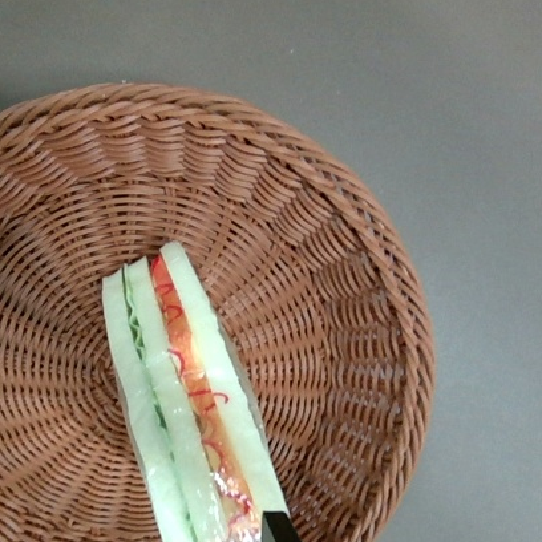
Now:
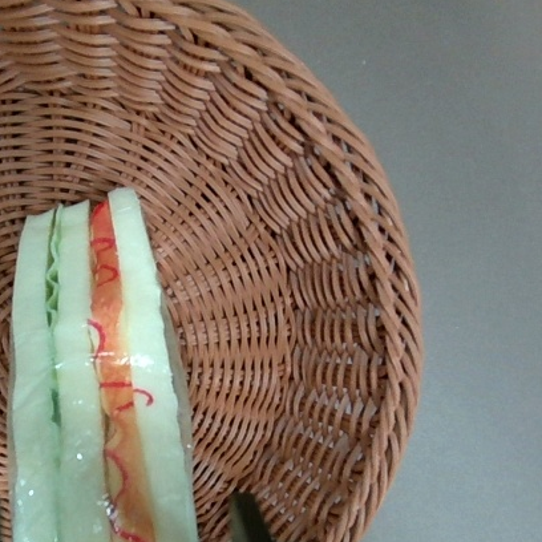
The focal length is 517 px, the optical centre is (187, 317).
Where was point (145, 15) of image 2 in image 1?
[163, 118]
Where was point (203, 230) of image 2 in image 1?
[237, 257]
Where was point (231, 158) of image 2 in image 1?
[247, 197]
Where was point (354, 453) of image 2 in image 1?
[392, 409]
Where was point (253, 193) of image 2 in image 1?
[269, 219]
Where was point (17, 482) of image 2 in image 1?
[148, 473]
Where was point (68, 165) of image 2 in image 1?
[123, 232]
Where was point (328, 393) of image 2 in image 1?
[363, 364]
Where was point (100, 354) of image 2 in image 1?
[183, 373]
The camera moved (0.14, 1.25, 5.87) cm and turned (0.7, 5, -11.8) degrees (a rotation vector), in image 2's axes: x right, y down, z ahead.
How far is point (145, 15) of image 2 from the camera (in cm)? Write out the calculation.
Same point in image 1: (163, 118)
Lens distortion: small
With the camera's turn undone = (163, 118) rotated by (-0.7, -5, 11.8) degrees = (159, 119)
Parallax in y = 119 - 15 = 104 px
Pixels from centre = 119 - 317 = -198 px
Depth = (focal length * move down - pixels from centre * move ahead) / parallax = (517 * 1.25 - (-198) * 5.87) / 104 = (646.25 - (-1162.26)) / 104 = 1808.51 / 104 = 17.4 cm
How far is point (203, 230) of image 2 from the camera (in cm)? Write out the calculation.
Same point in image 1: (237, 257)
Lens distortion: small
With the camera's turn undone = (237, 257) rotated by (-0.7, -5, 11.8) degrees = (202, 270)
Parallax in y = 270 - 230 = 40 px
Pixels from centre = 270 - 317 = -47 px
Depth = (focal length * move down - pixels from centre * move ahead) / parallax = (517 * 1.25 - (-47) * 5.87) / 40 = (646.25 - (-275.89)) / 40 = 922.14 / 40 = 23.1 cm
